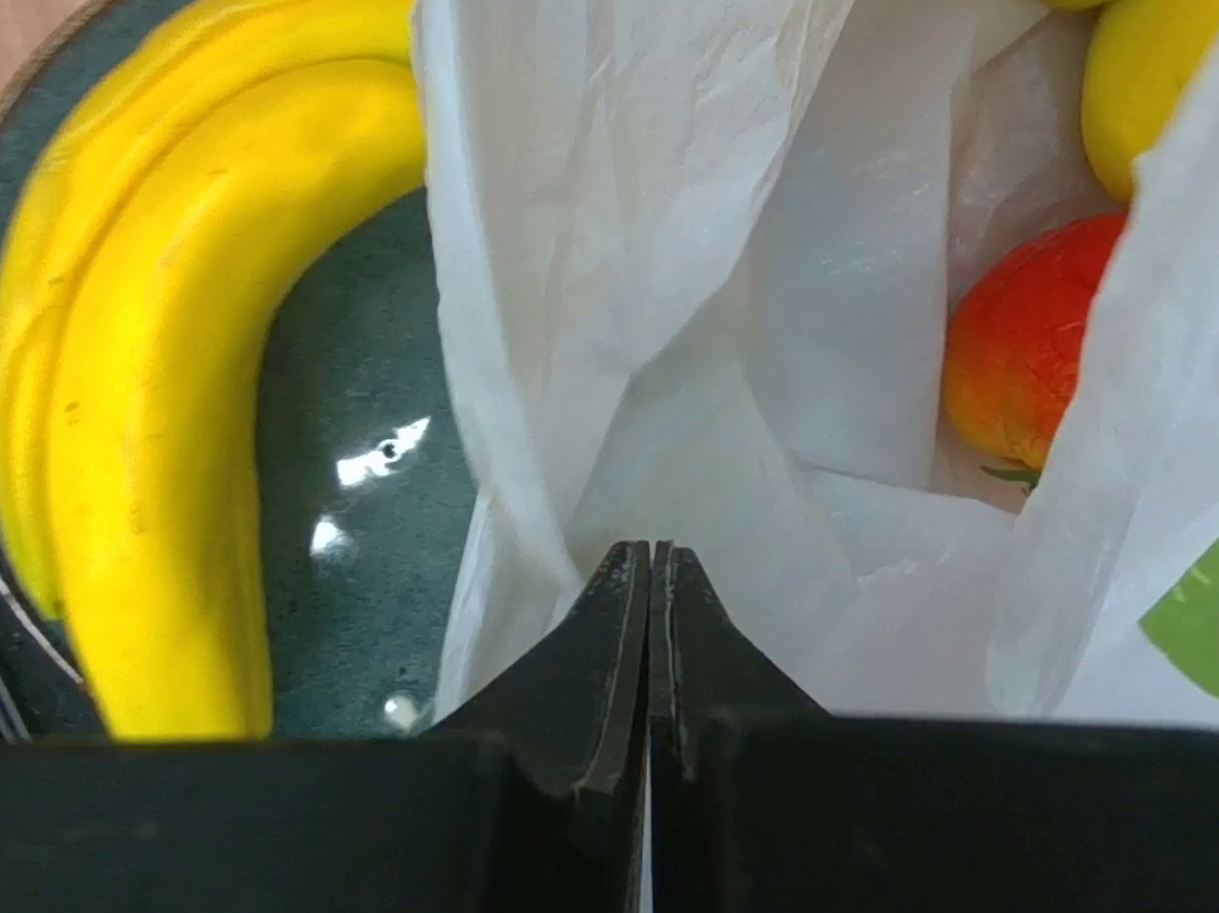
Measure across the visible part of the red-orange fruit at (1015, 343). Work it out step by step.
Real size: about 5.4 cm
Edge pixels: (984, 449), (1050, 231)
Apparent size = sqrt((1050 - 984)^2 + (449 - 231)^2) = 228 px
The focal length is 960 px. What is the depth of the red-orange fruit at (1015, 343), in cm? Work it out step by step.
Distance = focal length * real size / apparent size = 960 * 5.4 / 228 = 22.7 cm
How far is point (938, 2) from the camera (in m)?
0.228
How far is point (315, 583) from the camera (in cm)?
24.2
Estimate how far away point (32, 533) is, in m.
0.160
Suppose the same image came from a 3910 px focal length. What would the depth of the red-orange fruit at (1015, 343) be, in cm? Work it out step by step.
Distance = focal length * real size / apparent size = 3910 * 5.4 / 228 = 92.6 cm
